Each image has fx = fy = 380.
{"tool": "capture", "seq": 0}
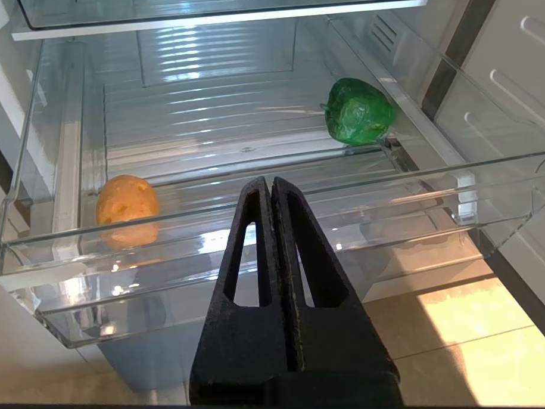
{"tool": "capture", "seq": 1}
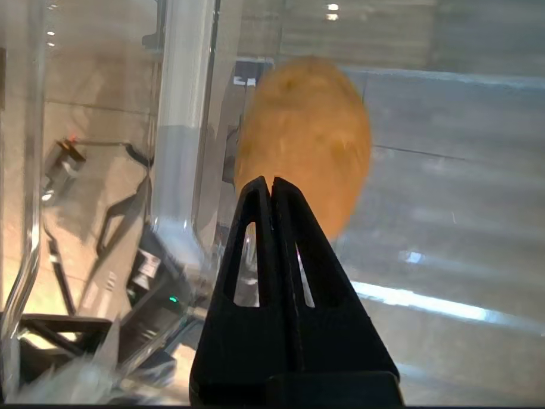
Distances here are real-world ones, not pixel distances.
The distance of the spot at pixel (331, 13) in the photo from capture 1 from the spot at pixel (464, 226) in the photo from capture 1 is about 14.8 centimeters.
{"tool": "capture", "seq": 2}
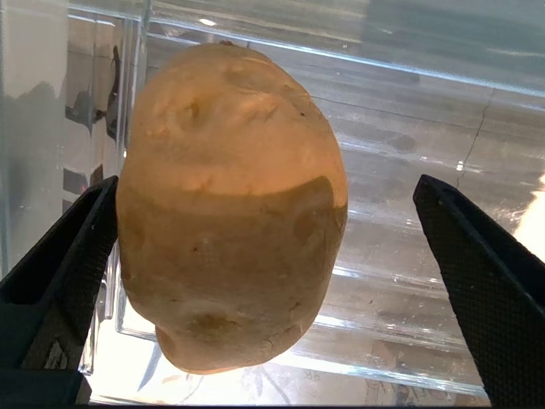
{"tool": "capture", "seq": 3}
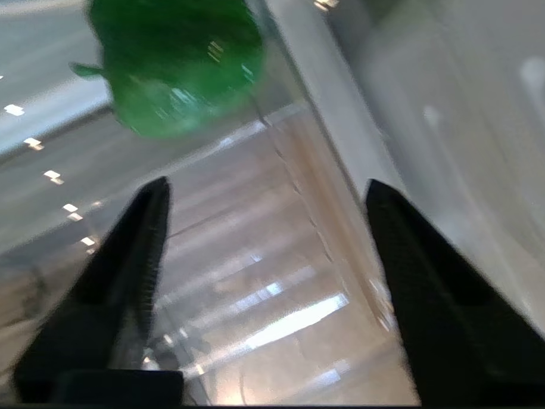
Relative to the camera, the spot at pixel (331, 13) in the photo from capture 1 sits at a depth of 23.1 centimeters.
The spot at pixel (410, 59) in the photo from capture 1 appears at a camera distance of 22.6 centimeters.
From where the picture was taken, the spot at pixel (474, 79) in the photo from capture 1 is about 21.9 centimeters away.
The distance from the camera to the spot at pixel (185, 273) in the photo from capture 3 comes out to 25.4 centimeters.
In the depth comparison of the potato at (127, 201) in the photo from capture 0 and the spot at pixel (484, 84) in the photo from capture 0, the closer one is the potato at (127, 201) in the photo from capture 0.
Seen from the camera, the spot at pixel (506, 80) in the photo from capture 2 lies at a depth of 16.0 centimeters.
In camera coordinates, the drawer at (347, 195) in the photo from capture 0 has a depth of 30.0 centimeters.
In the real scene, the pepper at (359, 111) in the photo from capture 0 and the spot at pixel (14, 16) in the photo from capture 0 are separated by 37.6 centimeters, point to point.
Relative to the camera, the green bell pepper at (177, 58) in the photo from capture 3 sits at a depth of 16.0 centimeters.
